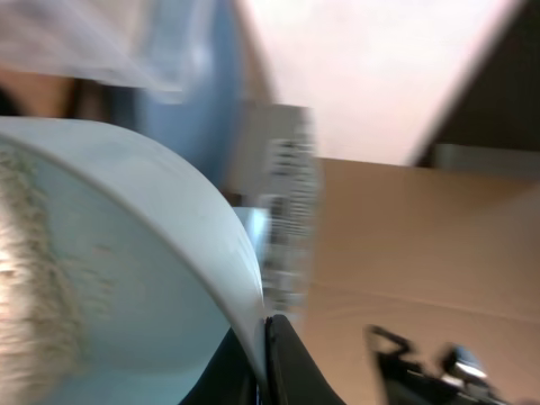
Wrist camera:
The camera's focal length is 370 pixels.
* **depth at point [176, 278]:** 132 millimetres.
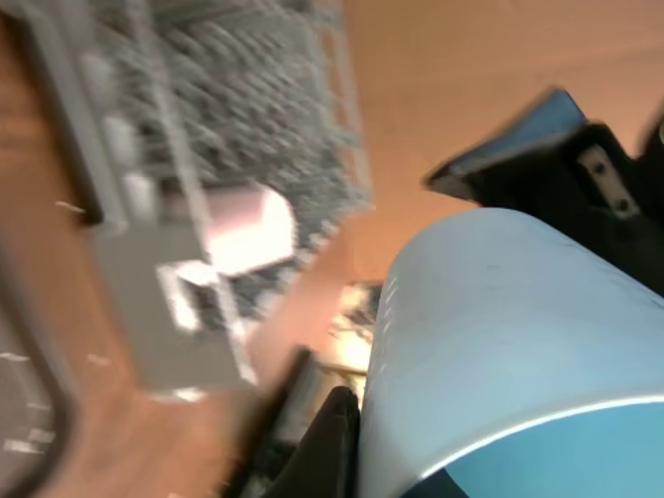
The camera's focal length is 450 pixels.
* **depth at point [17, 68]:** 311 millimetres.
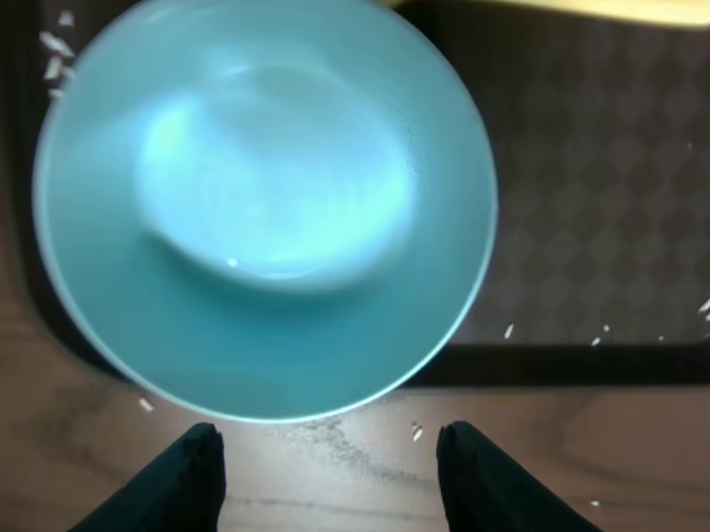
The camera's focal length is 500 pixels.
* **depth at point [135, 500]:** 65 millimetres.
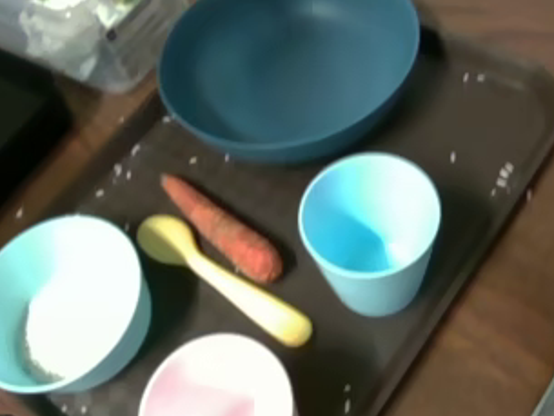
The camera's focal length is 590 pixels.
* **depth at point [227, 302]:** 399 millimetres.
